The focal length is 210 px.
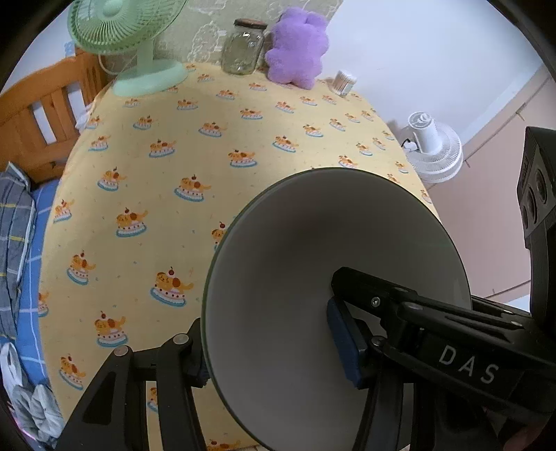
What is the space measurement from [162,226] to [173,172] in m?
0.08

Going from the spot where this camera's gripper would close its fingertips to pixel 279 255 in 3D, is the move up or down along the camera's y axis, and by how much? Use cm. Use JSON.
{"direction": "up", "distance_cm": 2.9}

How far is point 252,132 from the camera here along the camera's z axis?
0.981 feet

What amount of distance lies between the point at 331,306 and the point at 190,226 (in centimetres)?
16.9

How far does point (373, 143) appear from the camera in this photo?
41.1 cm

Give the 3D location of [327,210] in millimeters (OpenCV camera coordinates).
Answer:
(23, -16, 104)

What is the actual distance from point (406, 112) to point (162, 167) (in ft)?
2.97

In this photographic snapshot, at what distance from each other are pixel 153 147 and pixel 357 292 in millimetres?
296

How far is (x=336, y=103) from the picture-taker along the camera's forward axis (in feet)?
1.44

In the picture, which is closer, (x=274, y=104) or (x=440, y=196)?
(x=274, y=104)

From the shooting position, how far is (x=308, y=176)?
0.281 feet

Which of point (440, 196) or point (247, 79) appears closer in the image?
point (247, 79)

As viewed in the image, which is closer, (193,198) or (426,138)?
(193,198)

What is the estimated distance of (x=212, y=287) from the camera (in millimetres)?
65

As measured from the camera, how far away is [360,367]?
69 mm

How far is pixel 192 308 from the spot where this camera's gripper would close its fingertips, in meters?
0.10

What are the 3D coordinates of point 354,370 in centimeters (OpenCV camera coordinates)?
(2.9, 5.1, 7.0)

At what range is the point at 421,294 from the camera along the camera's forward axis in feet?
0.34

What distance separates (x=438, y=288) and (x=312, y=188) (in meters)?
0.09

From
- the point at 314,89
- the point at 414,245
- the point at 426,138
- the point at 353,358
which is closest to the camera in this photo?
the point at 353,358

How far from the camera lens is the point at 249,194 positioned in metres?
0.25

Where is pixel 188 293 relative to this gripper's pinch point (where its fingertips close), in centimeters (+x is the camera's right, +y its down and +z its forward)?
(-8.8, 1.5, 5.8)

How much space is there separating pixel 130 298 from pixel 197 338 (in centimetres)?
14.0

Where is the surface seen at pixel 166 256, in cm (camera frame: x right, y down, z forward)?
(-11.6, 1.4, 19.4)

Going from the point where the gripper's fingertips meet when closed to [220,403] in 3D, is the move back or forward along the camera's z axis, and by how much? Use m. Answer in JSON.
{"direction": "forward", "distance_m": 0.024}

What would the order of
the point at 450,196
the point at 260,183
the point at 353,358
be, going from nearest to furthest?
the point at 353,358, the point at 260,183, the point at 450,196

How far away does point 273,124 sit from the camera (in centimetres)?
32.4
